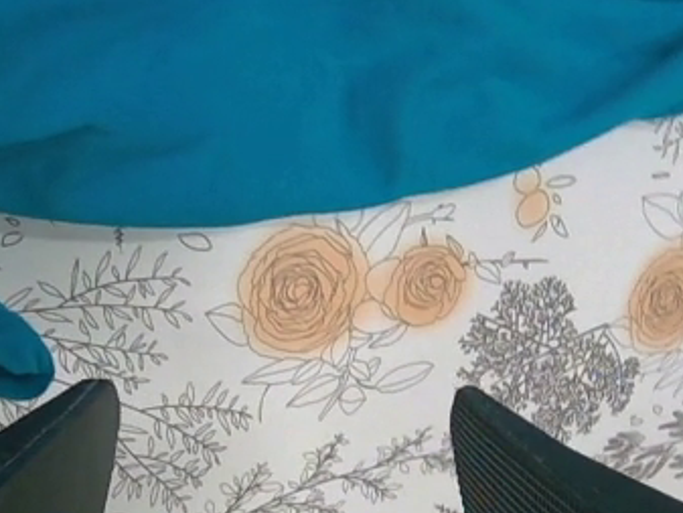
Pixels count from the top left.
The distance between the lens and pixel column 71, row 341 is 0.20 m.
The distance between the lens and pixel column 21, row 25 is 0.14 m.
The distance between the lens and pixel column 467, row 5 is 0.20 m.
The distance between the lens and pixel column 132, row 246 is 0.20 m.
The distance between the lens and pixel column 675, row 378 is 0.31 m.
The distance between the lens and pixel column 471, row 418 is 0.13 m.
